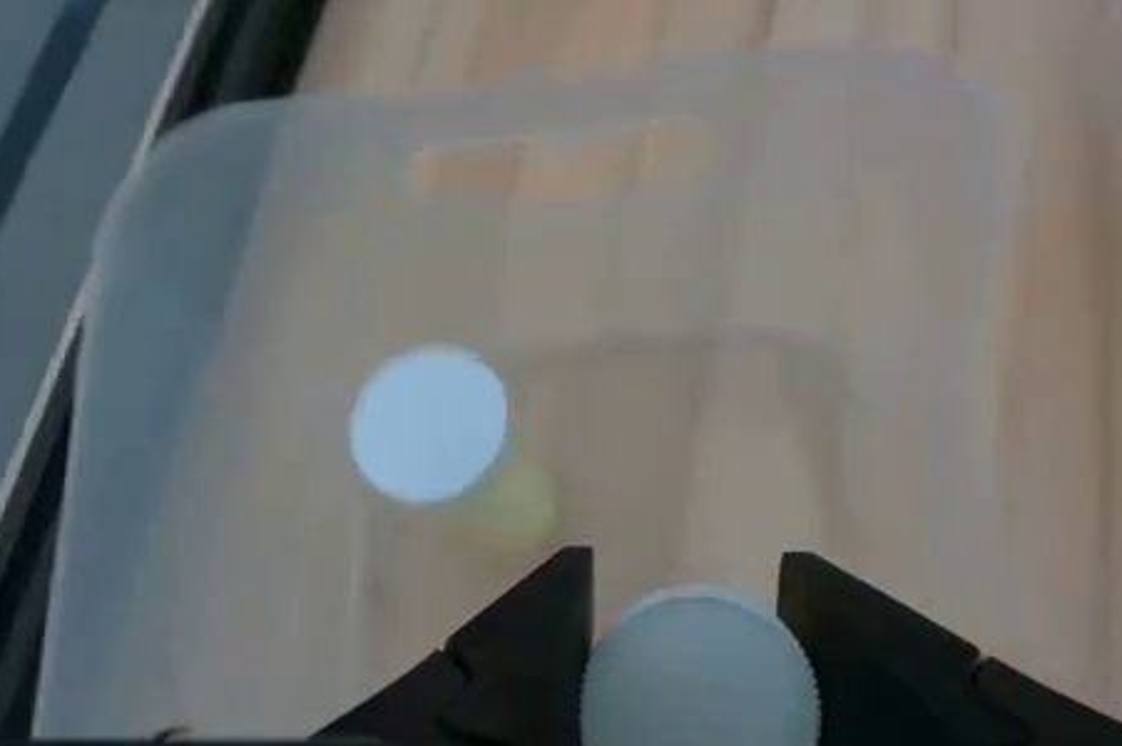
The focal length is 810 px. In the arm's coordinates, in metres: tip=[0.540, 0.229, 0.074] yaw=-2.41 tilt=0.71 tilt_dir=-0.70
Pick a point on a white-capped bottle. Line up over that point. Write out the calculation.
White-capped bottle: at (695, 709)
Where the gripper would land: (702, 594)
Error right in the image: about -0.001 m
Error up in the image: about -0.016 m
Image right, in the arm's axes = (cos(yaw), sin(yaw)) = (cos(-2.41), sin(-2.41)) = (-0.744, -0.668)
Image up, in the arm's axes = (-sin(yaw), cos(yaw)) = (0.668, -0.744)
Move = error right * image right + error up * image up = -0.001 * (-0.744, -0.668) + (-0.016) * (0.668, -0.744) = (-0.010, 0.013) m
New position = tip + move = (0.540, 0.229) + (-0.010, 0.013) = (0.530, 0.242) m
Length of the move = sqrt((-0.010)^2 + 0.013^2) = 0.016 m
Lined up before moving (within 0.02 m)? 0.016 < 0.02, so yes
